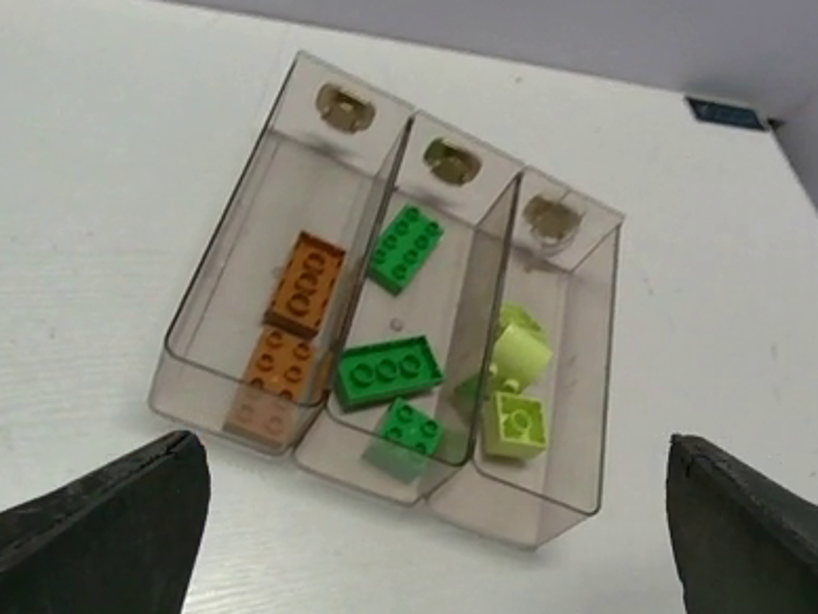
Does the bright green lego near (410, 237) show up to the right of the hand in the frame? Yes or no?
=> No.
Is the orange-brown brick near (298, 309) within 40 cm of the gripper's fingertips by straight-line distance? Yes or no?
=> Yes.
